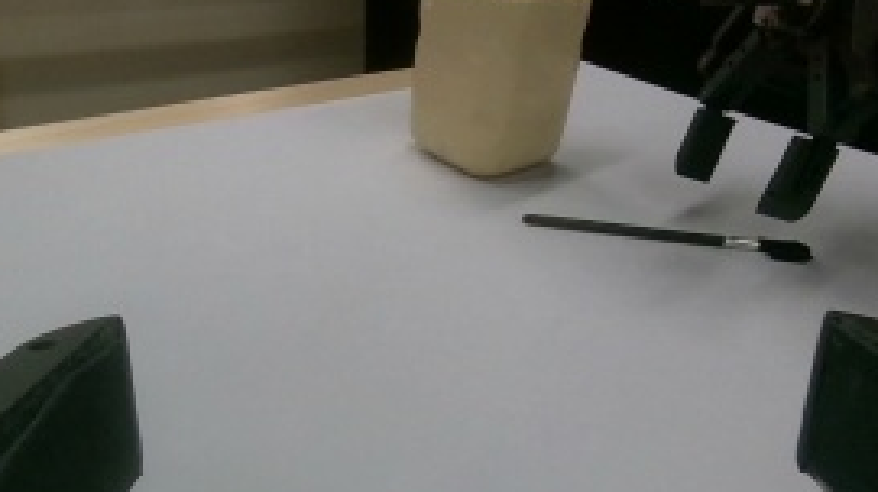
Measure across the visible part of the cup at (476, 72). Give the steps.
Real size ≈ 9.6 cm
Endpoints: (417, 66), (571, 83)
Size in pixels = sqrt((571 - 417)^2 + (83 - 66)^2) = 155 px
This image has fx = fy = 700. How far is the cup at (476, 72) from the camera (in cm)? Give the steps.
Depth = focal length * real size / size in pixels = 700 * 9.6 / 155 = 43.4 cm
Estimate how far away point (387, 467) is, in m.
0.233
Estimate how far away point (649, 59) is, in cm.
105.7
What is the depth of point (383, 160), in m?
0.452
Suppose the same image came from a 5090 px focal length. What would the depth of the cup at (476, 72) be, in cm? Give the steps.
Depth = focal length * real size / size in pixels = 5090 * 9.6 / 155 = 315.3 cm
